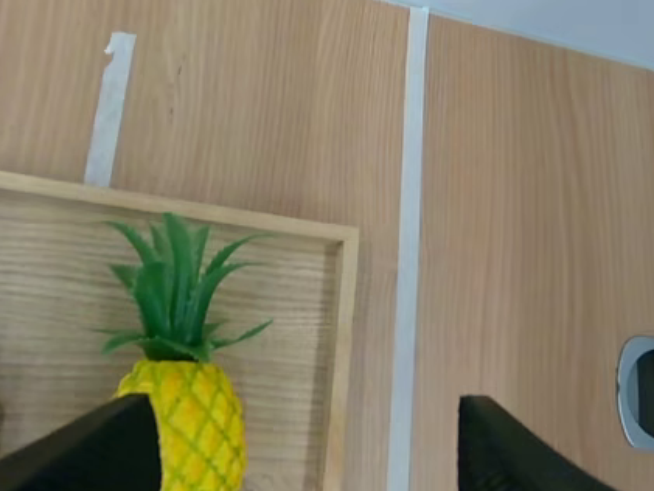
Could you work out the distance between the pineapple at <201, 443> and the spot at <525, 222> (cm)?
22.6 centimeters
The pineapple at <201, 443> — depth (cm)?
23.0 centimeters
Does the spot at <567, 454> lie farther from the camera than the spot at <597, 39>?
no
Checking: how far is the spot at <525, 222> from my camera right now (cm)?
35.4 centimeters
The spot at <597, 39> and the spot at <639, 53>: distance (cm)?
3.5 centimeters
